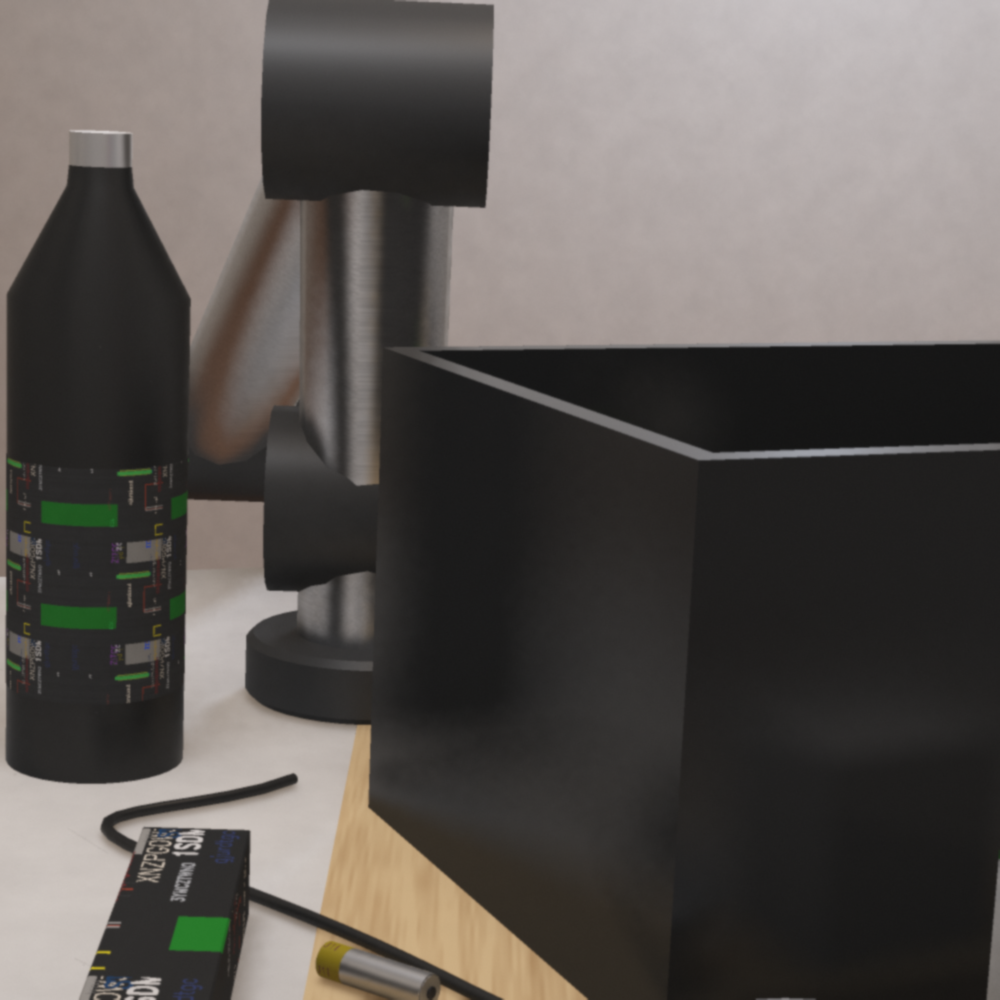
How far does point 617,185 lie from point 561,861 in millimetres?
3644

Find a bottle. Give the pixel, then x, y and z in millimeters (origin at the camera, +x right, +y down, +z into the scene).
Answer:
(96,485), at (-191, -7, 1083)

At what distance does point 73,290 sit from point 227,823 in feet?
0.847

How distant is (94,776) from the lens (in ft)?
3.642

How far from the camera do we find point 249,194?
14.920 ft

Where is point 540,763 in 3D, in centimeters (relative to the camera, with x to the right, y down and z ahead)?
(1.6, 10.4, 90.7)

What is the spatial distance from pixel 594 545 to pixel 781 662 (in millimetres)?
89

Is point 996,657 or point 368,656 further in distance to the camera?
point 368,656

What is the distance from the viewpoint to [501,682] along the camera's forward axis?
939 mm

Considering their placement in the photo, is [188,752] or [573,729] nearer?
[573,729]

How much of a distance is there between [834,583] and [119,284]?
0.417 metres

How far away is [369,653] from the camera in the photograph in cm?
123.3

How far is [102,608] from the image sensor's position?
109.5 cm

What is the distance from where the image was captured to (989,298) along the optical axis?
440.1 cm

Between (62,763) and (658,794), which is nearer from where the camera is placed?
(658,794)

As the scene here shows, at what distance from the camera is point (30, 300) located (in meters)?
1.075

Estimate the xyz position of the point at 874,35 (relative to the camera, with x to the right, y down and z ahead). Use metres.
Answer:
(0.709, -0.880, 4.340)

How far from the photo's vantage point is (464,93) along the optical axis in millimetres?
1099
